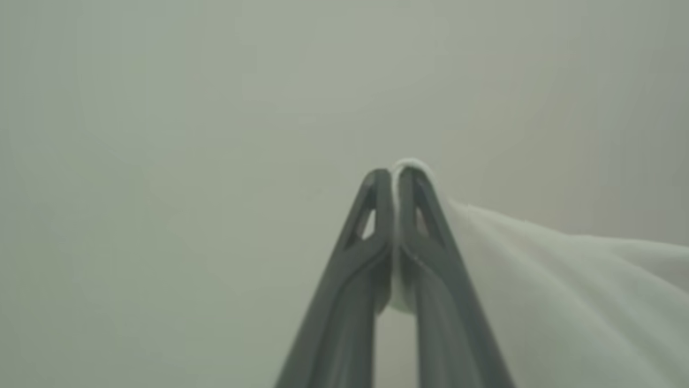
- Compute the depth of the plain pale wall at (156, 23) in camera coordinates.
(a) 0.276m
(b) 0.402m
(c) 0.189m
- (b) 0.402m
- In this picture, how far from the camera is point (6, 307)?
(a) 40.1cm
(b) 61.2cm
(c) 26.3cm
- (a) 40.1cm
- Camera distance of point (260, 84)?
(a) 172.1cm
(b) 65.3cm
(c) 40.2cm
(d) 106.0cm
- (c) 40.2cm
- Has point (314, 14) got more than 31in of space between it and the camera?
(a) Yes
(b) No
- (b) No
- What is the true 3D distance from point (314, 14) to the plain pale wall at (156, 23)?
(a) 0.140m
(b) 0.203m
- (a) 0.140m
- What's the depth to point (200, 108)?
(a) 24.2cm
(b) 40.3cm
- (b) 40.3cm
